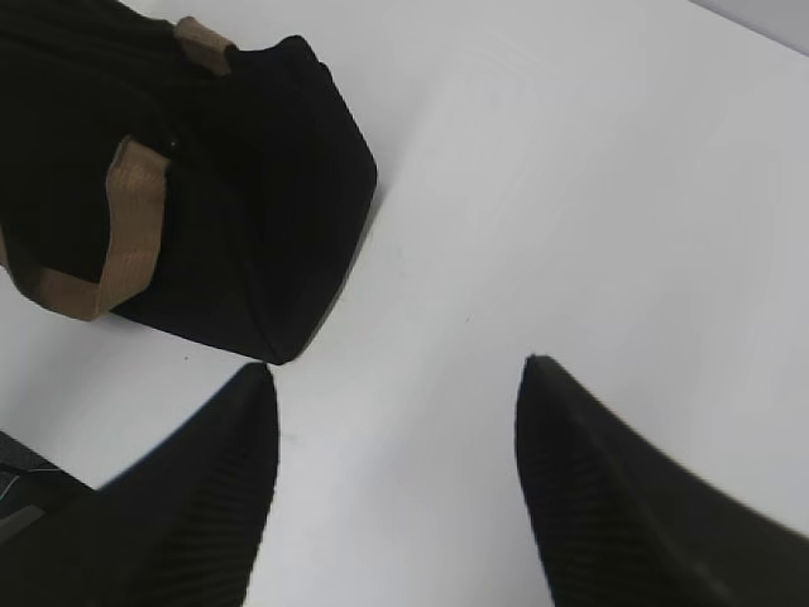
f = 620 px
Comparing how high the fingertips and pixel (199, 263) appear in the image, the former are lower.
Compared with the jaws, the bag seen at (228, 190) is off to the left.
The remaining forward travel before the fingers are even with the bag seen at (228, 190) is 0.17 meters.
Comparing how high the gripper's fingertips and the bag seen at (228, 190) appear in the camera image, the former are lower.
